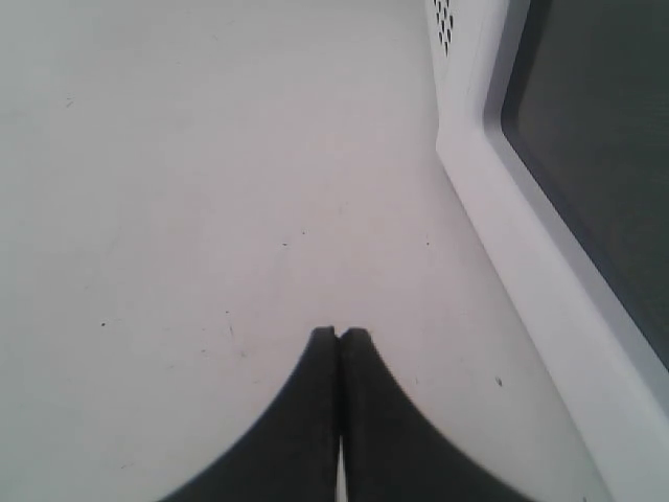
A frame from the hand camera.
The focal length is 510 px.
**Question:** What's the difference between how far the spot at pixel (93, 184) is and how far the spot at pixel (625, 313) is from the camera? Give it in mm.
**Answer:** around 161 mm

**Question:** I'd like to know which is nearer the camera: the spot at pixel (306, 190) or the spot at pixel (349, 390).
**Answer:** the spot at pixel (349, 390)

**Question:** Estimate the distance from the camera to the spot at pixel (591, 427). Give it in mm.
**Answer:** around 223 mm

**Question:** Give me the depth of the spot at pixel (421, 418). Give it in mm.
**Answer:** around 81 mm

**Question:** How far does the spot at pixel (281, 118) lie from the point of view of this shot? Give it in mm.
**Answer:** around 428 mm

